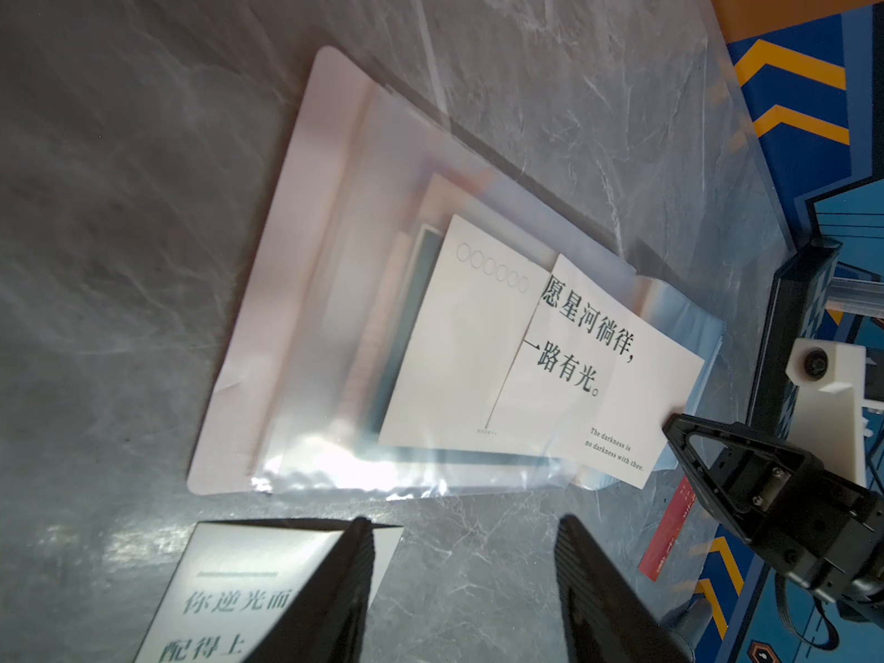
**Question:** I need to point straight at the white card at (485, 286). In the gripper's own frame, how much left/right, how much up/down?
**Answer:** right: 0.7 centimetres; up: 2.9 centimetres

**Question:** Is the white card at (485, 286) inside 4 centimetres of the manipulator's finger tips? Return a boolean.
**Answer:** false

